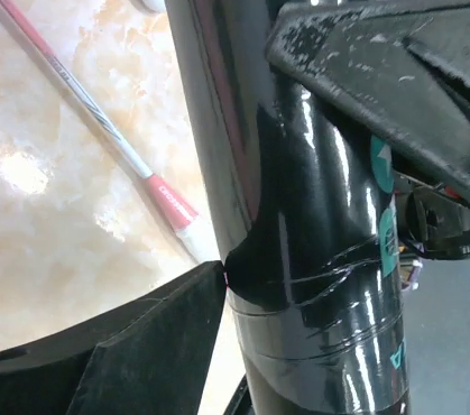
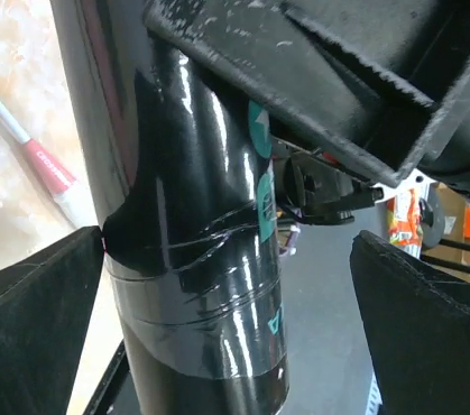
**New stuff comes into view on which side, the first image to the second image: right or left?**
right

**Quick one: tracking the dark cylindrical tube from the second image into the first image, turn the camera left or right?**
right

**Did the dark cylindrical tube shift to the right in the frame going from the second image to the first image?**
yes

